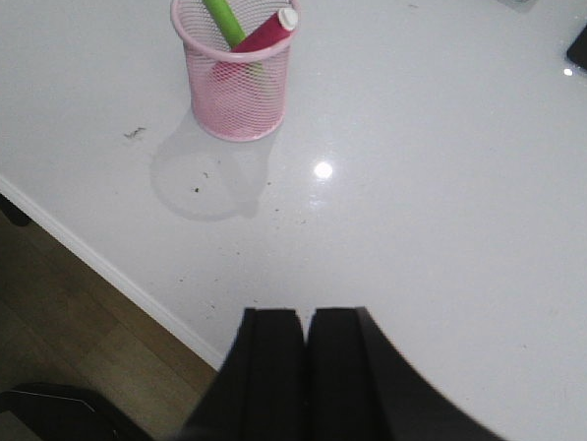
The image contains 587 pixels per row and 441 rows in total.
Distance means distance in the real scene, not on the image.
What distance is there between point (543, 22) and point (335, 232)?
34.3 cm

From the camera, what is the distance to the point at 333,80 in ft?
1.468

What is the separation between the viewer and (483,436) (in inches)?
2.90

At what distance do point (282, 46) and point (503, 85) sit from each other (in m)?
0.251

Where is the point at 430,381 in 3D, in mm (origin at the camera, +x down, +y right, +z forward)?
(111, 94, 336)

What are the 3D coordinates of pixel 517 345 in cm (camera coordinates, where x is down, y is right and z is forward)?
(9.0, 16.2, 35.3)

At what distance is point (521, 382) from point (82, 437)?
0.834 meters

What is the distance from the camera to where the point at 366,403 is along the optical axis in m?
0.086

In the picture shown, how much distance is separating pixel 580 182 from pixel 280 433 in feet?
1.416

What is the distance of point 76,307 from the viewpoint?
1079 mm

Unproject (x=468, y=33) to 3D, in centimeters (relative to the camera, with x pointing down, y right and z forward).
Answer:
(-18.9, 17.7, 49.1)

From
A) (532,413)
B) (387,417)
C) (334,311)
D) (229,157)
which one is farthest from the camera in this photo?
(229,157)

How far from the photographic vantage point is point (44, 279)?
3.609ft

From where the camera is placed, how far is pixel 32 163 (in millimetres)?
382

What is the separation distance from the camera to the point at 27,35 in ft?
1.431

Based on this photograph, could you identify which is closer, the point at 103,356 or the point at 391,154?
the point at 391,154

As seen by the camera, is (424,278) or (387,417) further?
(424,278)

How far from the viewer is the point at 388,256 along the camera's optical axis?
375 millimetres

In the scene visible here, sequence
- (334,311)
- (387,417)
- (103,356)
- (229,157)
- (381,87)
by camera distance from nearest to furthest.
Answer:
(387,417) < (334,311) < (229,157) < (381,87) < (103,356)

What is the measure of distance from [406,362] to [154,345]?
1.045 metres

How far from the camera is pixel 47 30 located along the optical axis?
1.449 feet

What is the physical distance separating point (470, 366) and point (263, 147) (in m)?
0.232

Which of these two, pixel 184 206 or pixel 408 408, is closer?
pixel 408 408
